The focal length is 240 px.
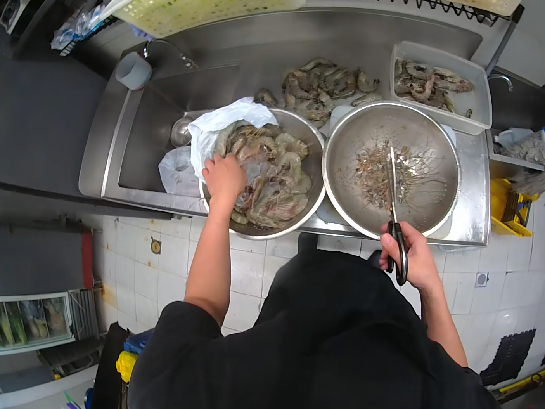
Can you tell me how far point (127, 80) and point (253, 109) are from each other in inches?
29.73

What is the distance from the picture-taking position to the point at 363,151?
602 millimetres

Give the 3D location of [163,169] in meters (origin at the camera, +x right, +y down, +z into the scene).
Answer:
(-0.522, -0.160, 1.051)

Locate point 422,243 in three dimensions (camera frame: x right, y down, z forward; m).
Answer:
(0.257, 0.069, 0.350)

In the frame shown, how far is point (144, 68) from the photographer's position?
0.840 meters

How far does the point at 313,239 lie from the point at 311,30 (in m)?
1.183

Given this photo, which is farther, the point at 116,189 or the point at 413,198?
the point at 116,189

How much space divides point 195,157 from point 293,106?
33.7cm

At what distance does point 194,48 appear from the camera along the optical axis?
32.23 inches

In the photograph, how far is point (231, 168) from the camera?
0.510 metres

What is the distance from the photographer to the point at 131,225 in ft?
6.249

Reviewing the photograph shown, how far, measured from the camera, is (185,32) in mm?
742

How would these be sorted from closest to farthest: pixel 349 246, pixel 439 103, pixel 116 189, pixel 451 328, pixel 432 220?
pixel 451 328 < pixel 432 220 < pixel 439 103 < pixel 116 189 < pixel 349 246

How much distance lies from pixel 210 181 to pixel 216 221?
10.9cm

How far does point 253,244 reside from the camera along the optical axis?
61.98 inches

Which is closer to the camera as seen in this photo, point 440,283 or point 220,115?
point 440,283

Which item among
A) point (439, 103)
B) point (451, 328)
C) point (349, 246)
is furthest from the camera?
point (349, 246)

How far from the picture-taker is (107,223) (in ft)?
6.695

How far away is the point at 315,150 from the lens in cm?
60.7

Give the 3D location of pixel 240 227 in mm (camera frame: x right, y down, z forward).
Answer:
(-81, 59, 608)

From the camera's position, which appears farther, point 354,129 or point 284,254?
point 284,254

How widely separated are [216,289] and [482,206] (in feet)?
2.481

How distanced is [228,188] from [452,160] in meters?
0.522
